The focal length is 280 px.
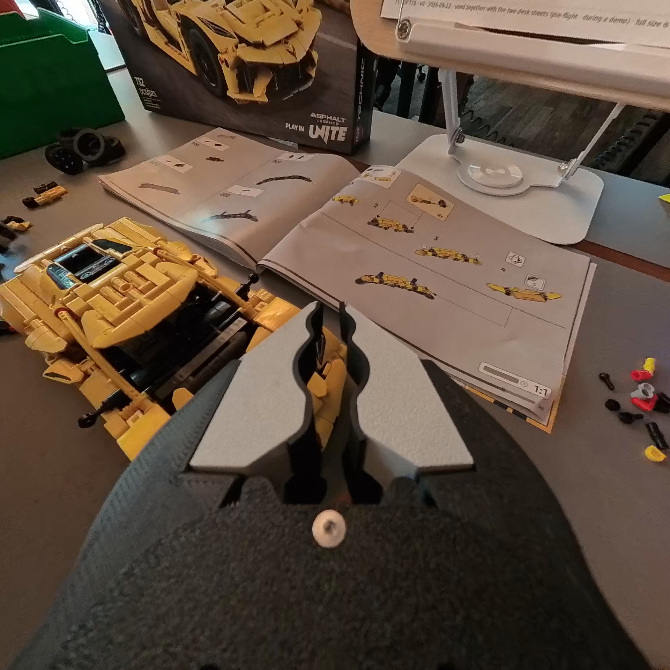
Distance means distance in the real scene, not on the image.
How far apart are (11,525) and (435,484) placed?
24.3 cm

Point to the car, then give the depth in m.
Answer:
(127,308), 0.161 m

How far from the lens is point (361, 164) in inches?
14.85

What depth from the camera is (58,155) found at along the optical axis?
0.352m

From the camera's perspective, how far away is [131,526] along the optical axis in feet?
0.176

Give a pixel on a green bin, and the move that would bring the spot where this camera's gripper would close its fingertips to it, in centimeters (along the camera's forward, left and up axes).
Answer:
(47,83), offset (22.8, 38.8, 32.5)

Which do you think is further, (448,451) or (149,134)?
(149,134)

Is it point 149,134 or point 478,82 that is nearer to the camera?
point 149,134

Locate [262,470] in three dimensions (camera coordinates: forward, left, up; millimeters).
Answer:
(65, 17, -31)

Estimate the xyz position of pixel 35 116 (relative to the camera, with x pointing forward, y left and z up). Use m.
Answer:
(0.391, 0.417, 0.305)

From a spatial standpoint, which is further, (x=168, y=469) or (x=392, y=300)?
(x=392, y=300)

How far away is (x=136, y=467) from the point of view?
0.208ft

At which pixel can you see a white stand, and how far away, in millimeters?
(507, 188), 326 millimeters

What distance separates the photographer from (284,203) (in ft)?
0.968

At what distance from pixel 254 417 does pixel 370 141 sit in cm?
46.0

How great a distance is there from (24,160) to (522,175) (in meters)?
0.662

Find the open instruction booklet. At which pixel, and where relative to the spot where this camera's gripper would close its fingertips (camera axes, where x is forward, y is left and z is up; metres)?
(399, 253), offset (0.118, -0.062, 0.063)

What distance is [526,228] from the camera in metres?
0.293

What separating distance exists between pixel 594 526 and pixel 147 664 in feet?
0.712

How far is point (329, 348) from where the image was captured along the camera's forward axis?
18.2 cm

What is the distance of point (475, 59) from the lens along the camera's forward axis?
214 millimetres
